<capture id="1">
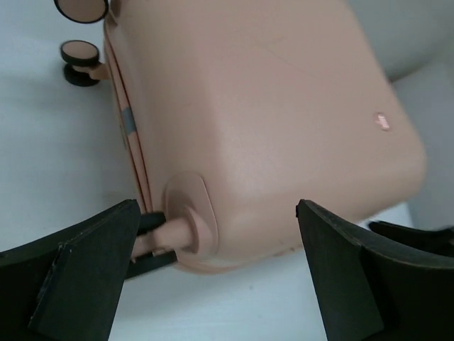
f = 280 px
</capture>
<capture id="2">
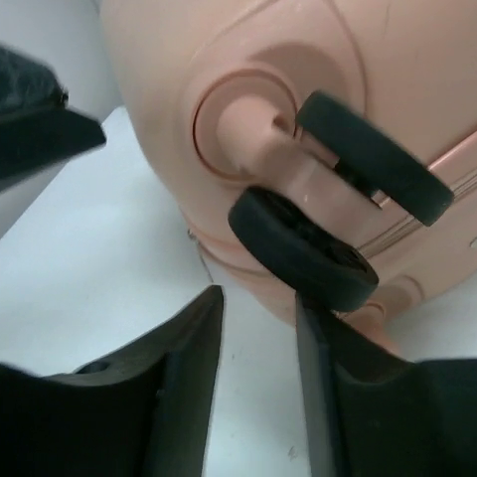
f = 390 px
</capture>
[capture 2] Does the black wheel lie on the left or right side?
Right
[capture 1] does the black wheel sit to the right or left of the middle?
Left
